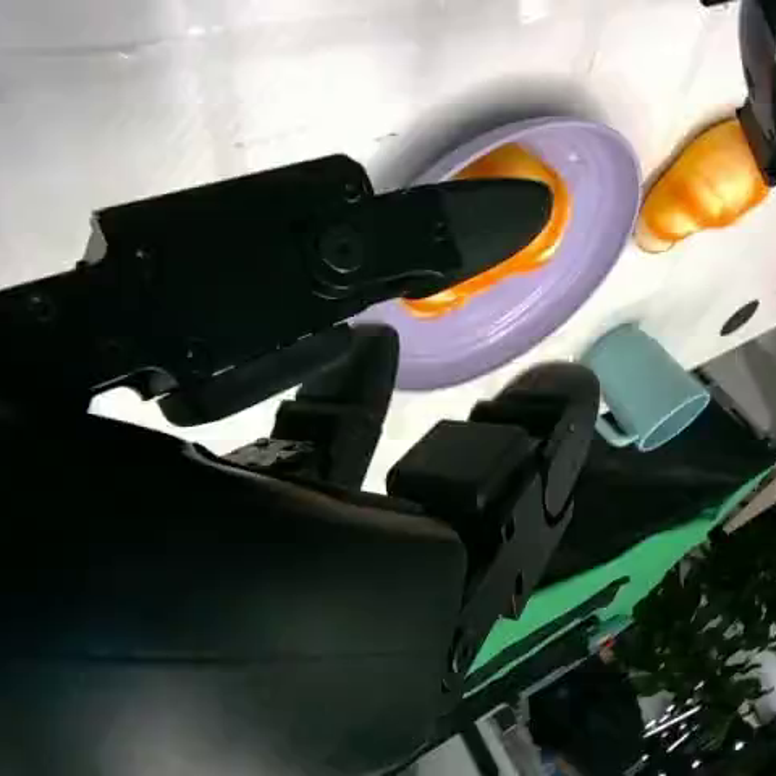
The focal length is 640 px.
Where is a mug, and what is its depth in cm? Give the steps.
Location: (650, 395)
Endpoints: (588, 349), (677, 434)
Apparent span = √((677 − 588)² + (434 − 349)²) = 123 px
Actual span ≈ 11.3 cm
Depth = focal length × actual span / apparent span = 640 × 11.3 / 123 = 58.8 cm
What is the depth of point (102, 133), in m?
0.216
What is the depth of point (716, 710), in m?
4.021
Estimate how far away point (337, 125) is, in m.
0.263
